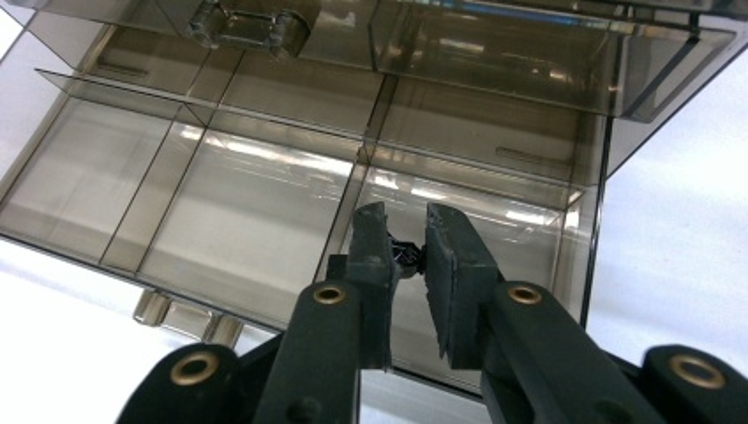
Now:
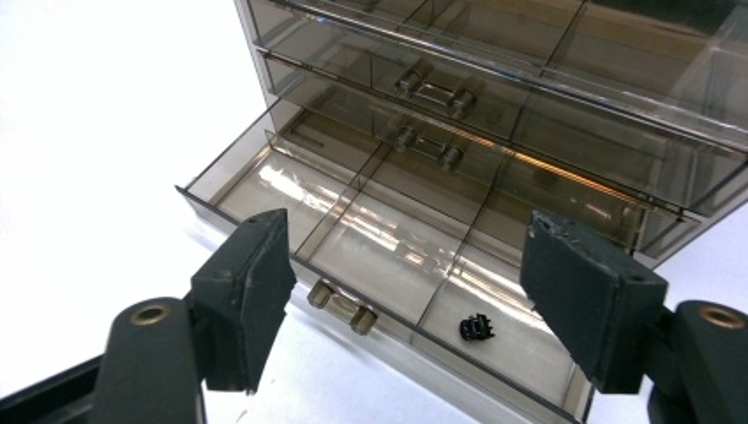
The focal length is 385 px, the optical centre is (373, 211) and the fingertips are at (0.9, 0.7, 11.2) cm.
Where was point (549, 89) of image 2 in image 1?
out of view
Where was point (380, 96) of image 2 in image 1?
out of view
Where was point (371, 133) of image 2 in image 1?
[173, 29]
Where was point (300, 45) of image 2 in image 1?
out of view
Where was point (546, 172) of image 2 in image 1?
[444, 21]
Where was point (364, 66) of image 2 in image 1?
out of view
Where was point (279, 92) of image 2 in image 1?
[30, 2]
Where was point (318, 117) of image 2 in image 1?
[135, 33]
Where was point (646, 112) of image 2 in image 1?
out of view
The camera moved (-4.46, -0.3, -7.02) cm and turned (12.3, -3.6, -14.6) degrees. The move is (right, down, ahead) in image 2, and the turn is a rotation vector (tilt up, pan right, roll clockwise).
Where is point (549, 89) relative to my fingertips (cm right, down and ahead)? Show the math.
Same point in image 1: out of view, so can't triangulate
Depth by eye ~ 13.9 cm
Right of the camera = (x - centre x) * depth / focal length = (549 - 373) * 13.9 / 385 = 6.4 cm
Down from the camera = (y - centre y) * depth / focal length = (89 - 211) * 13.9 / 385 = -4.4 cm
From the fingertips = (right, down, depth) - fingertips = (6.4, -4.4, 13.9) - (0.9, 0.7, 11.2) = (5.5, -5.1, 2.7) cm
Between the fingers? no
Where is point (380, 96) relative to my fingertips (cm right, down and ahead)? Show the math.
Same point in image 1: out of view, so can't triangulate
Depth by eye ~ 18.9 cm
Right of the camera = (x - centre x) * depth / focal length = (380 - 373) * 18.9 / 385 = 0.3 cm
Down from the camera = (y - centre y) * depth / focal length = (96 - 211) * 18.9 / 385 = -5.6 cm
From the fingertips = (right, down, depth) - fingertips = (0.3, -5.6, 18.9) - (0.9, 0.7, 11.2) = (-0.6, -6.3, 7.7) cm
Between the fingers? no
